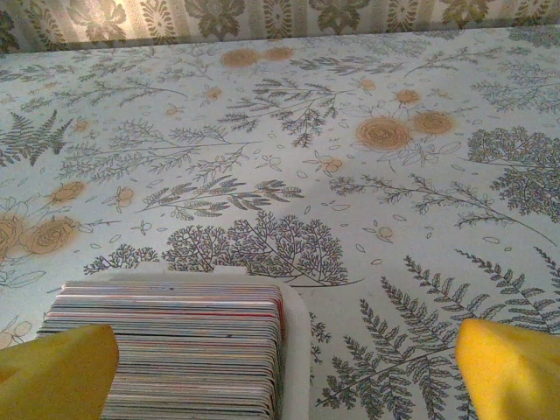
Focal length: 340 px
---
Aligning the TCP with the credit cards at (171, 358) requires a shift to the left.
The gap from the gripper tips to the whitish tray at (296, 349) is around 0.030 meters.
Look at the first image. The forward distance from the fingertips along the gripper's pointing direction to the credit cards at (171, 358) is 0.009 meters.
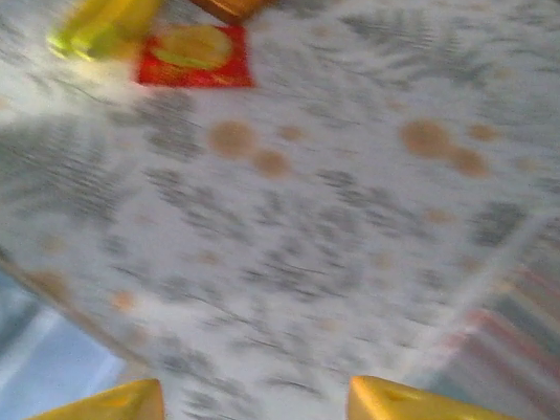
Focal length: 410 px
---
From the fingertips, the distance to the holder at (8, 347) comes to 0.241 meters.
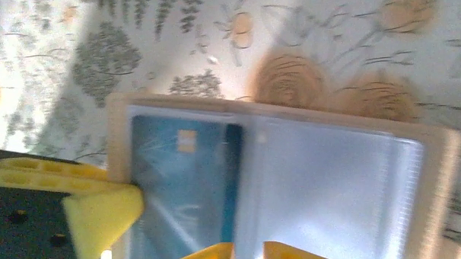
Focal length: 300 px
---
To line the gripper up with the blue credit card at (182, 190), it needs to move 0.032 meters left.
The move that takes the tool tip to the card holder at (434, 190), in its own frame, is 0.069 meters right, 0.010 meters up and 0.021 meters forward.
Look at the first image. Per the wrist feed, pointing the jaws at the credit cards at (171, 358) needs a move down.
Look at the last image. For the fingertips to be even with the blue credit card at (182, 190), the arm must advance 0.053 meters.
